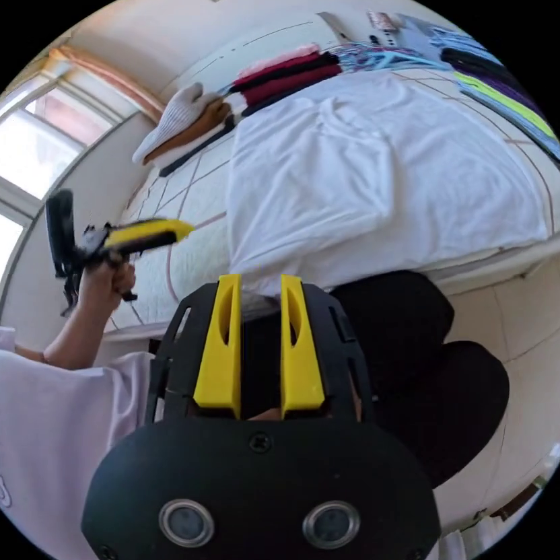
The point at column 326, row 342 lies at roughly 8 centimeters from the camera.
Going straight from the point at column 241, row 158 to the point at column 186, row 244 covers 20 centimeters.
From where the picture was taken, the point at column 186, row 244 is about 34 centimeters away.
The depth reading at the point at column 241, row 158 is 33 centimeters.
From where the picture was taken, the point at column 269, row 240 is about 23 centimeters away.
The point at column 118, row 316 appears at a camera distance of 45 centimeters.
